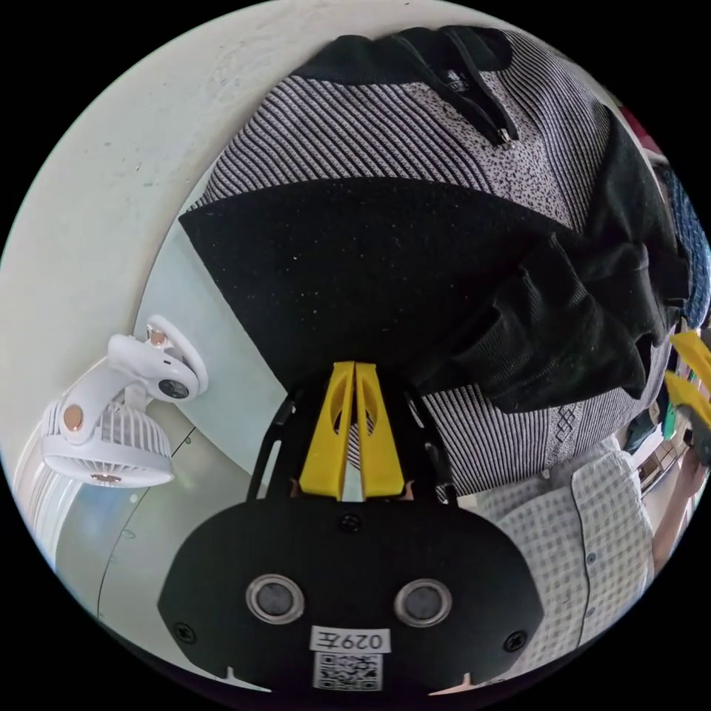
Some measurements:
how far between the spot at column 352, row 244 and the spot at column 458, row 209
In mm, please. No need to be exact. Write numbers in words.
Seventy-three millimetres

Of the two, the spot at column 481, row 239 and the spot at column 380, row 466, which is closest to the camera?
The spot at column 380, row 466

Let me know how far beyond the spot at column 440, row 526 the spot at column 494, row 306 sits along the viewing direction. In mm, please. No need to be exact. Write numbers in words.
Seventy-three millimetres

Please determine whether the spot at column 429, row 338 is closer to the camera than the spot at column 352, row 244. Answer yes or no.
No

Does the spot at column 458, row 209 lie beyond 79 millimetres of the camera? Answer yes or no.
Yes

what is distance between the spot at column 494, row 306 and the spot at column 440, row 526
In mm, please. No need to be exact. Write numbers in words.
One hundred twenty-seven millimetres

